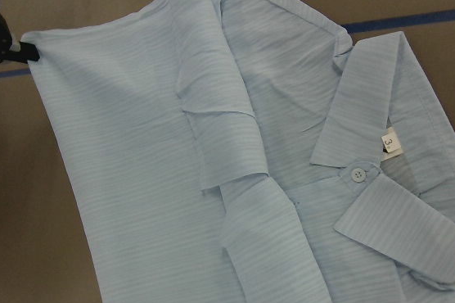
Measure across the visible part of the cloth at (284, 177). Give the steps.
Physical size ≈ 38.6 cm
Edges: (87, 235), (451, 129)
Apparent size = √((451 - 87)² + (235 - 129)²) = 379 px
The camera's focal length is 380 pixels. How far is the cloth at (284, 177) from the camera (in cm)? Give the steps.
Distance from the camera = focal length × physical size / apparent size = 380 × 38.6 / 379 = 38.7 cm
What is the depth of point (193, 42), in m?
0.398
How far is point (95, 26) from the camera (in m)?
0.491
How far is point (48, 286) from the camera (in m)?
0.481
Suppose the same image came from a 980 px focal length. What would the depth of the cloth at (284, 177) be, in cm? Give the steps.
Distance from the camera = focal length × physical size / apparent size = 980 × 38.6 / 379 = 99.8 cm
